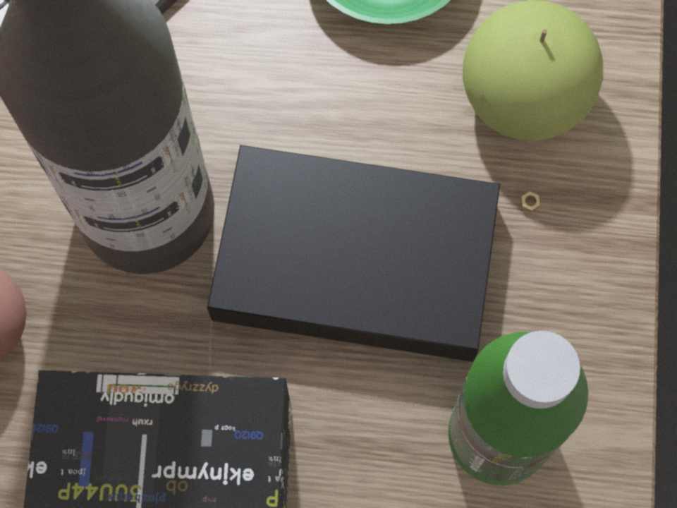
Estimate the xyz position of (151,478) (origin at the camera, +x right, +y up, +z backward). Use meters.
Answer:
(-0.087, -0.104, -0.593)

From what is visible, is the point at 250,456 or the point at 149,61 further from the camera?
the point at 250,456

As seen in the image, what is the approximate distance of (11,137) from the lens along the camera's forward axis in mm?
727

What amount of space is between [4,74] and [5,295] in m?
0.165

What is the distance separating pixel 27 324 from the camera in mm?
693

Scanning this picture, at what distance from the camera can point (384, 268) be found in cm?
67.3

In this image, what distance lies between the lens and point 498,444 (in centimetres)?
56.7

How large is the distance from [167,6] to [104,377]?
0.810 ft

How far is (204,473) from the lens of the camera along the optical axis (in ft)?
1.946

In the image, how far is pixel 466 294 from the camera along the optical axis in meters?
0.669

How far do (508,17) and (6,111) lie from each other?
289mm

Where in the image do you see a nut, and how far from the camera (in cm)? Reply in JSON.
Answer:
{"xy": [532, 197], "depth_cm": 71.1}

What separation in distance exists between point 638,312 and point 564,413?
0.163 metres

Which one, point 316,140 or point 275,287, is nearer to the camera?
point 275,287

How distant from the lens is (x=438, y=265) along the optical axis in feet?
2.210

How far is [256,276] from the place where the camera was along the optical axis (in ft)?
2.205

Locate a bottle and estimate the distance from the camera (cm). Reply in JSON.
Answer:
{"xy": [517, 406], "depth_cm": 54.2}

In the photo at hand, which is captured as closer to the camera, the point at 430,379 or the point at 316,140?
the point at 430,379

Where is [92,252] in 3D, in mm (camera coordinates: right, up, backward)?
(-136, 1, -705)
